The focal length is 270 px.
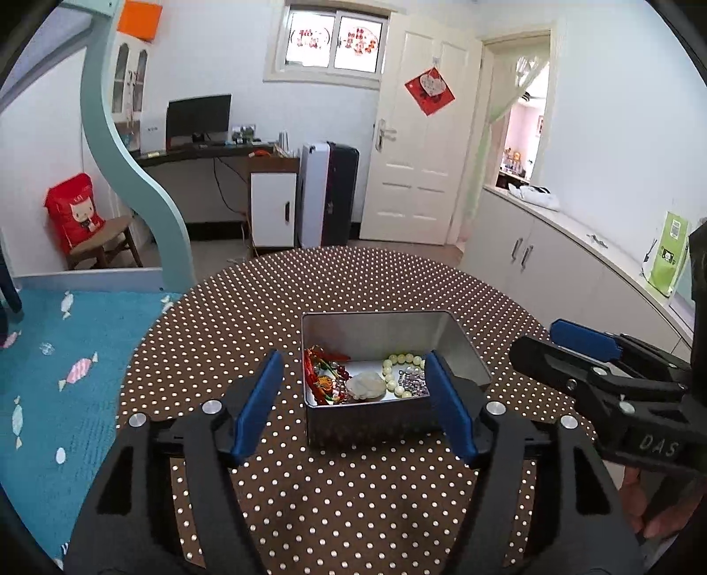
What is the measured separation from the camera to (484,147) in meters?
2.00

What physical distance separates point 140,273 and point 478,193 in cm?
257.0

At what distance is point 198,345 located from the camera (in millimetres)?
261

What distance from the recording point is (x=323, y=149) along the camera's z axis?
151.1 centimetres

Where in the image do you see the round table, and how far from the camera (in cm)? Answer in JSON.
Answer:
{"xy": [353, 508], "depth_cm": 15.0}

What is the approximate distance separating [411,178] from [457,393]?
2.25 meters

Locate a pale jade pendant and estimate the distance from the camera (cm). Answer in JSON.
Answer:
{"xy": [365, 384], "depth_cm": 23.6}

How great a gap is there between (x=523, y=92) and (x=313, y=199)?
1902mm

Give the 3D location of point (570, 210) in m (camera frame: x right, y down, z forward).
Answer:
(1.202, -0.417, 1.104)

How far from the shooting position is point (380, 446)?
7.83 inches

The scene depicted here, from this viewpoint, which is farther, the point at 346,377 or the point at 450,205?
the point at 450,205

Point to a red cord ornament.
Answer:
[321,372]

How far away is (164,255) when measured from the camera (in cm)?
64.7

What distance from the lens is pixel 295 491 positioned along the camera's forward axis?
157mm

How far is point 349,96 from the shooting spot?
5.696 feet

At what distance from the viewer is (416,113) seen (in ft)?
5.86

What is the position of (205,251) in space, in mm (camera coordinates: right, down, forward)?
(-1178, -274, 1919)

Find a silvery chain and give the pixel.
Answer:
(413,382)

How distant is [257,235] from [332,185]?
570 mm

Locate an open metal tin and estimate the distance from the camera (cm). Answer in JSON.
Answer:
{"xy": [385, 327], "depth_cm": 25.4}

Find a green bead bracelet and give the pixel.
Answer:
[398,365]

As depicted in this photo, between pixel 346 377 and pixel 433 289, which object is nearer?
pixel 346 377

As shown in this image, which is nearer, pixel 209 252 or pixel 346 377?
pixel 346 377
